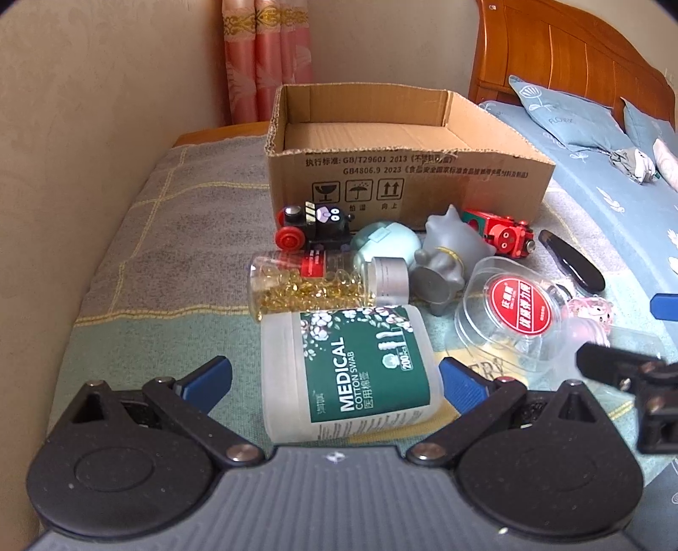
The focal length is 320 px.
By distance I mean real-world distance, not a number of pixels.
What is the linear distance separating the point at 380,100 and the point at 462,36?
1.14 m

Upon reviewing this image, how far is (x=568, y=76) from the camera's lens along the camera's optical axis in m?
0.92

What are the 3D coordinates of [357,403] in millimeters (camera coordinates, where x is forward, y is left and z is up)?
(129, -9, -51)

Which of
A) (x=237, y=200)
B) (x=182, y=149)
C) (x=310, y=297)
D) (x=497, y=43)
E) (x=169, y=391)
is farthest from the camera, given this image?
(x=497, y=43)

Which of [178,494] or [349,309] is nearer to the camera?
[178,494]

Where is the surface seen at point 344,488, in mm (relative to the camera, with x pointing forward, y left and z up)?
(50, -2, -38)

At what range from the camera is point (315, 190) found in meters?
0.22

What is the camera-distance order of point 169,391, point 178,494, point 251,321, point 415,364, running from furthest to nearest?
point 251,321
point 415,364
point 169,391
point 178,494

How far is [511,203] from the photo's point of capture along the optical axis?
250 mm

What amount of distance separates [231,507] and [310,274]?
138 mm

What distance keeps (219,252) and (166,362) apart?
0.323 ft

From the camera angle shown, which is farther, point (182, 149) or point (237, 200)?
point (182, 149)

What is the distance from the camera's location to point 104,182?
0.24m

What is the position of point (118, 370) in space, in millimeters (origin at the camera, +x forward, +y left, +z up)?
(172, 148, -59)

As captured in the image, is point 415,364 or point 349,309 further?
point 349,309

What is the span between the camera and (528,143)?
0.25 meters

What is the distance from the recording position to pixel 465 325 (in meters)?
0.17

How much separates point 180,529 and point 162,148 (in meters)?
0.47

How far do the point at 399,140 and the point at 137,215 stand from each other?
32.3 centimetres

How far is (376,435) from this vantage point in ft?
0.51

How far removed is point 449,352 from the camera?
0.623 feet

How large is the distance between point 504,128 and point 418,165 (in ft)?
0.56

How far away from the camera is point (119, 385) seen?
0.543 ft
